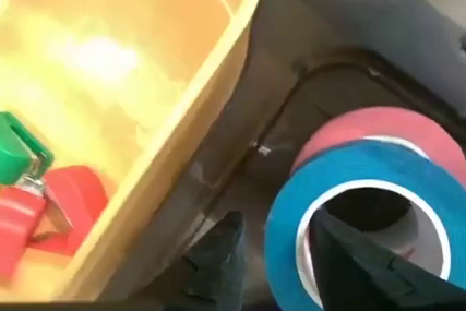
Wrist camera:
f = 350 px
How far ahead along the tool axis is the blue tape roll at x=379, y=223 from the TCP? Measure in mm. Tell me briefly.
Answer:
24 millimetres from the fingertips.
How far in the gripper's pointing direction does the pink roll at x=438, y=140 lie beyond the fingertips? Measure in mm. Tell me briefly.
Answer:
Around 7 millimetres forward.
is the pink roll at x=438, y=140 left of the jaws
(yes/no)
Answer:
no
